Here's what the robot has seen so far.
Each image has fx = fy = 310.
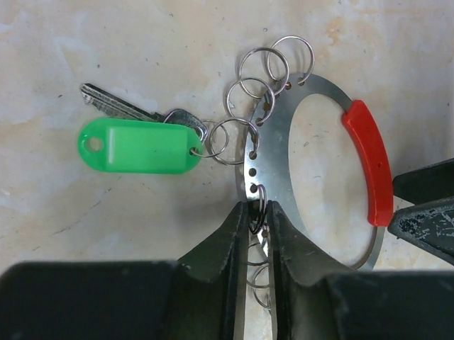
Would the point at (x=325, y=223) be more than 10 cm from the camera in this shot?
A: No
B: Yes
B

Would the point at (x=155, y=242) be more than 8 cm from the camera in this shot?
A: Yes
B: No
A

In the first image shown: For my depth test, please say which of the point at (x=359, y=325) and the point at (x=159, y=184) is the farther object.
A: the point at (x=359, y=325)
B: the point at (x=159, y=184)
B

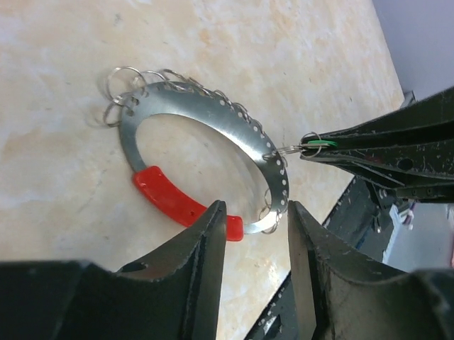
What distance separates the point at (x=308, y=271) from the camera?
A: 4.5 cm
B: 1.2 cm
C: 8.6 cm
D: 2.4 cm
C

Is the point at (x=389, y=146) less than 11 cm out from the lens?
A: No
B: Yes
A

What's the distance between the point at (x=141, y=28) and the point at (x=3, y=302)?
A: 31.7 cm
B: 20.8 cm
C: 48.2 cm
B

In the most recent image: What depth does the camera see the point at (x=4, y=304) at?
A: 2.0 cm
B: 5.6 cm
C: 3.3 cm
C

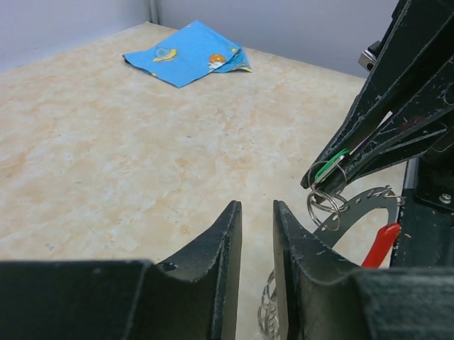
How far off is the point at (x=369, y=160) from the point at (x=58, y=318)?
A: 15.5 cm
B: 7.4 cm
A

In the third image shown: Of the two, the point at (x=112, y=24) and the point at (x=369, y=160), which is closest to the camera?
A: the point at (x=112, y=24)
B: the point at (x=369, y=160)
B

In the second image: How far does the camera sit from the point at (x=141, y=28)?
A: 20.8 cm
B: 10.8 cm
A

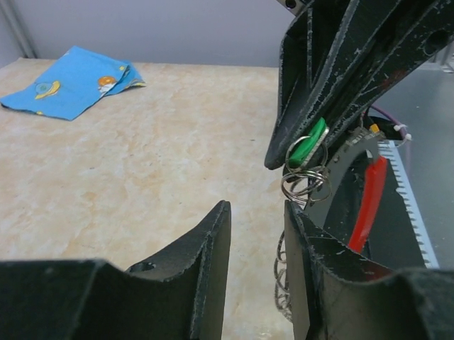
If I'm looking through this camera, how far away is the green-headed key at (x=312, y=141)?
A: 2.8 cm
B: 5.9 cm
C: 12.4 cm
C

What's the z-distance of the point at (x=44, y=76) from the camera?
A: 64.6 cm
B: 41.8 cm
A

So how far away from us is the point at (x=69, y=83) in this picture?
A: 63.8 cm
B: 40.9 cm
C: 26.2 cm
A

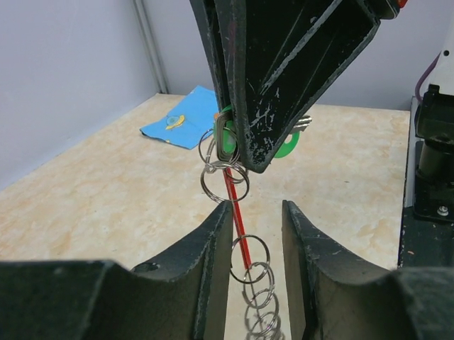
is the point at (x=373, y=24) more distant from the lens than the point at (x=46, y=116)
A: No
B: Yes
A

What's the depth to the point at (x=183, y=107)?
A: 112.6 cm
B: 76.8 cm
B

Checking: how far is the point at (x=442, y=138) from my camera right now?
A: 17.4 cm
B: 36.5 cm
B

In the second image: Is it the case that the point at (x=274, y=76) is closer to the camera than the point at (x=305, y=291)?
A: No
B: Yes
A

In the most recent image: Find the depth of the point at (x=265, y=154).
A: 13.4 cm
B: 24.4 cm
A

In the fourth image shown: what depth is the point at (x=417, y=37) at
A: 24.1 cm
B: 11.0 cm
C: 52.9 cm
B

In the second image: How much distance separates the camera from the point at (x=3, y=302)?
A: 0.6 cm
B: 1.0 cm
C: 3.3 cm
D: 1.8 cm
C

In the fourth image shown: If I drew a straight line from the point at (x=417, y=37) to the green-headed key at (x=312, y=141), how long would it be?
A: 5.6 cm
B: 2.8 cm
A

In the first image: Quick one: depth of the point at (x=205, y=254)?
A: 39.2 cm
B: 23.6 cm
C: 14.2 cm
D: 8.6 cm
D

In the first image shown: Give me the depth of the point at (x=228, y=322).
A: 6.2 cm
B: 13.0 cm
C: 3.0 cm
A

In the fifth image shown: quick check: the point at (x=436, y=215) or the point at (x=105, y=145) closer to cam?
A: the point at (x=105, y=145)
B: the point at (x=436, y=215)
B

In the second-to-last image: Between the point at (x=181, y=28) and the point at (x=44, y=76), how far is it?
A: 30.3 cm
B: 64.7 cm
A

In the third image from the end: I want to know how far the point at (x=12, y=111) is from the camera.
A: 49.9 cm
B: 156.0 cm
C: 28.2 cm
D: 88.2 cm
A

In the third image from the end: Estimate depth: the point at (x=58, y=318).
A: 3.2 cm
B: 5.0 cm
A

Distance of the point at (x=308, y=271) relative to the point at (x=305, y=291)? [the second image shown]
0.9 cm.

